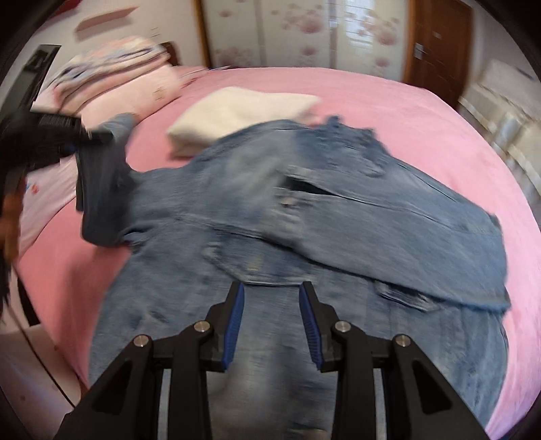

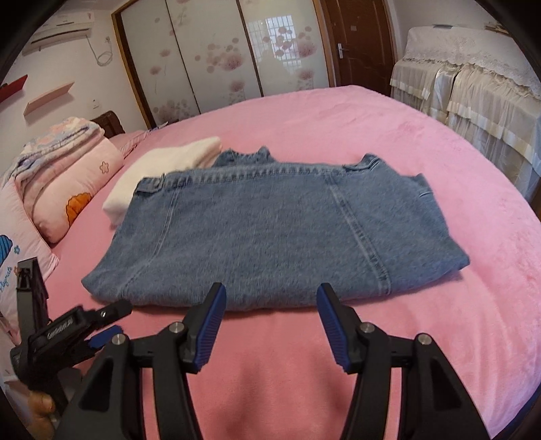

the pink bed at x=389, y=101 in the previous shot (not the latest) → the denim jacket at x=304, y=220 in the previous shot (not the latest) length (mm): 729
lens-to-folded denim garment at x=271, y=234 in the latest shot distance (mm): 274
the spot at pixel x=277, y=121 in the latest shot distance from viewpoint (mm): 677
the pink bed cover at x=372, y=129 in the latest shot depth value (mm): 475
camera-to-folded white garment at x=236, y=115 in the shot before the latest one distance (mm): 377
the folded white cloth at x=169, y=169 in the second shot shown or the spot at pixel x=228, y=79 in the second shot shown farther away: spot at pixel x=228, y=79 in the second shot shown
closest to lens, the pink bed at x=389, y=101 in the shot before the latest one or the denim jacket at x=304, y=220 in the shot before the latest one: denim jacket
